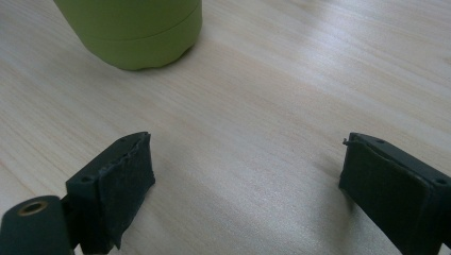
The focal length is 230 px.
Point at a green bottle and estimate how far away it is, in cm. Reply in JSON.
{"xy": [138, 33], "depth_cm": 10.5}
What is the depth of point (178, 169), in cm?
10.6
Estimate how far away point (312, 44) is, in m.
0.143
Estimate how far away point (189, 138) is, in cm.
11.3
